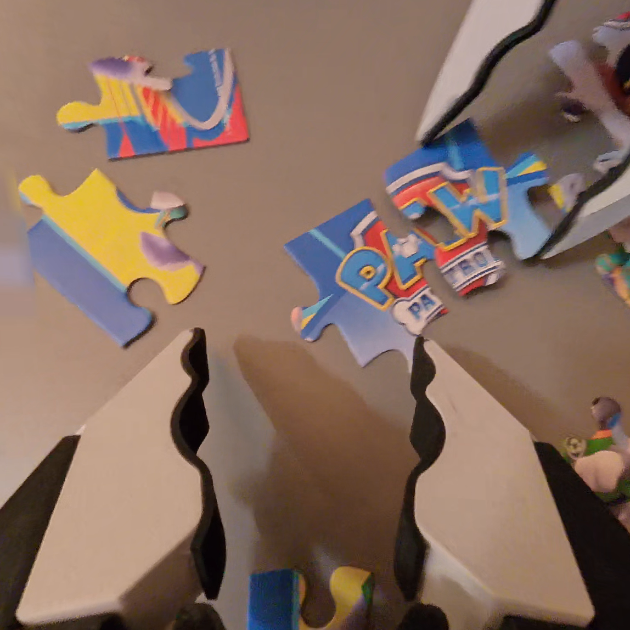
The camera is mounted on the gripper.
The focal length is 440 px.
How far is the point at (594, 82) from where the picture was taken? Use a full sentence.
The point at (594, 82) appears at a camera distance of 22.6 cm.
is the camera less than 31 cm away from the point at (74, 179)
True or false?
True.
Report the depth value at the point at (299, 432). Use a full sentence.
The camera is separated from the point at (299, 432) by 15.9 cm.
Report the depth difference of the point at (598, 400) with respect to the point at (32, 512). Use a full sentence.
The depth of the point at (598, 400) minus the depth of the point at (32, 512) comes out to 10.4 cm.
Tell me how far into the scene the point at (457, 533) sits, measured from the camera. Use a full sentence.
The point at (457, 533) appears at a camera distance of 6.7 cm.
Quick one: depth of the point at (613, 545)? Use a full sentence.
Relative to the camera, the point at (613, 545) sits at a depth of 6.5 cm.
